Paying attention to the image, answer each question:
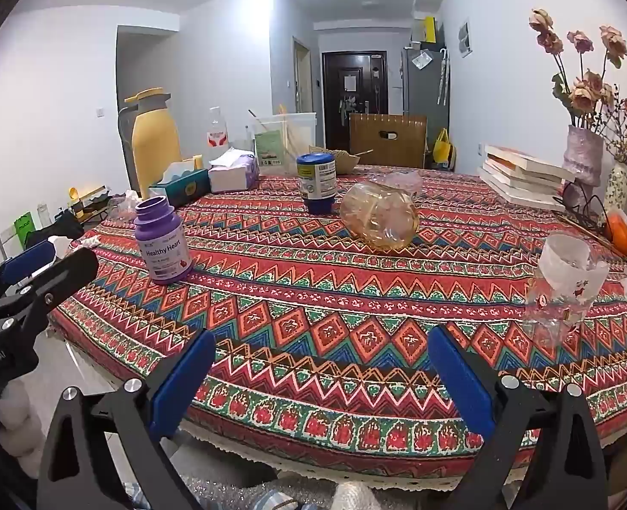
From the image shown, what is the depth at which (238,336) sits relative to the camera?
0.722ft

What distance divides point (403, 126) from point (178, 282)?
1.241 metres

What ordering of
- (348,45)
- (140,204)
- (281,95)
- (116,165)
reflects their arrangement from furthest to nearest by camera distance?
(348,45), (281,95), (116,165), (140,204)

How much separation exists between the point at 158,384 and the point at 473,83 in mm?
2492

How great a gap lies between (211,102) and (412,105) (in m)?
2.404

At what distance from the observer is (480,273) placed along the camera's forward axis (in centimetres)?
27.3

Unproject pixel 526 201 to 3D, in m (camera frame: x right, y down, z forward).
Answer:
(0.504, -0.127, 0.466)

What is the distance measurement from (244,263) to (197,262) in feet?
0.236

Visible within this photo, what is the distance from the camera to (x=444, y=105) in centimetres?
245.6

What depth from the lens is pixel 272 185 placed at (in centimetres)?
63.5

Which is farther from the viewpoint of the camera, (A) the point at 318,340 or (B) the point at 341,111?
(B) the point at 341,111

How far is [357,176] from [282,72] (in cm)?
286.5

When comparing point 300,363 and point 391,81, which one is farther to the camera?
point 391,81

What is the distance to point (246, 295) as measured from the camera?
10.71 inches

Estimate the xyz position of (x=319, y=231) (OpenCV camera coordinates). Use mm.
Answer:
(9, -36, 397)

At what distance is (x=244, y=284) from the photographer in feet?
0.945

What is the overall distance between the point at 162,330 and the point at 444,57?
342.4 cm

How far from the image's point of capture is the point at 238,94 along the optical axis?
252.2 cm

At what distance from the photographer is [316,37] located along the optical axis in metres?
3.575

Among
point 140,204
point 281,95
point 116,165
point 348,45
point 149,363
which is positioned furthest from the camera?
point 348,45

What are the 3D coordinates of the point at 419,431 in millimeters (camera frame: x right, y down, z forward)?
(67, 115, 132)

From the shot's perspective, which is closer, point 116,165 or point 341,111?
point 116,165

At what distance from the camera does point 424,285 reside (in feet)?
0.871
